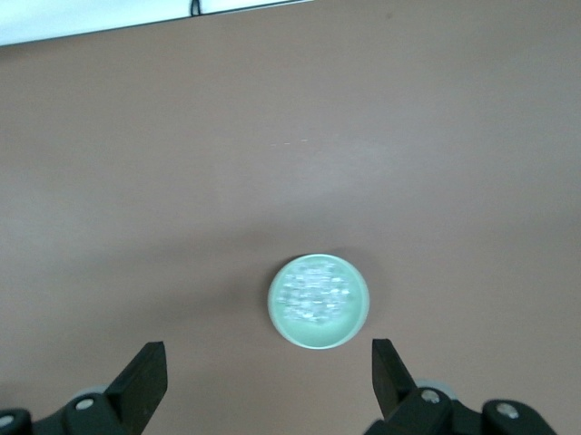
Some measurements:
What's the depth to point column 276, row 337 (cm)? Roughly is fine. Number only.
54
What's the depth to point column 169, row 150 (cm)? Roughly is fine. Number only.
52
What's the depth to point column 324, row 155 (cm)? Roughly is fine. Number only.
53
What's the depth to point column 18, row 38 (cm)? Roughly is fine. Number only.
51
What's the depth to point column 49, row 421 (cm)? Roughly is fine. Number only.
10
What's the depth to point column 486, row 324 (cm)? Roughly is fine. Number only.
55
